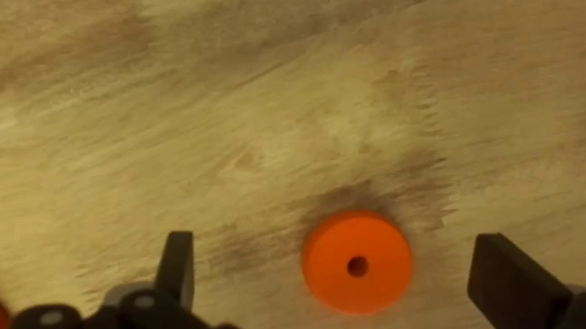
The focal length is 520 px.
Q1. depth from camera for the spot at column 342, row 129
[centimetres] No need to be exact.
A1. 18 cm

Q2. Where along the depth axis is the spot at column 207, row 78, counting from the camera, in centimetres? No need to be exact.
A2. 17 cm

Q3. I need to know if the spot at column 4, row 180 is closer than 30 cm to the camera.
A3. Yes

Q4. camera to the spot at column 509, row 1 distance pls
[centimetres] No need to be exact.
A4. 18 cm

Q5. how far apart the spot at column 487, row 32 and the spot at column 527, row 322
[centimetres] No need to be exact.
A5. 10 cm

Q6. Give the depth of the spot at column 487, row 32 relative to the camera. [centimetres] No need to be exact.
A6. 18 cm

